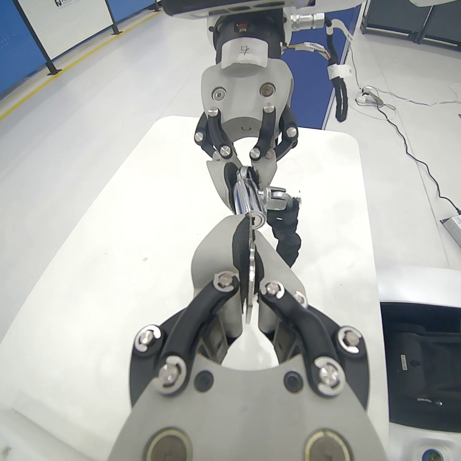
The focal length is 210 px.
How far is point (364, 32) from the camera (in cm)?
297.6
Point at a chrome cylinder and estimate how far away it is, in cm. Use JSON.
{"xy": [247, 197], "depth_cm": 14.3}
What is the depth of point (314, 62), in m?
0.820
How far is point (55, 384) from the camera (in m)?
0.276
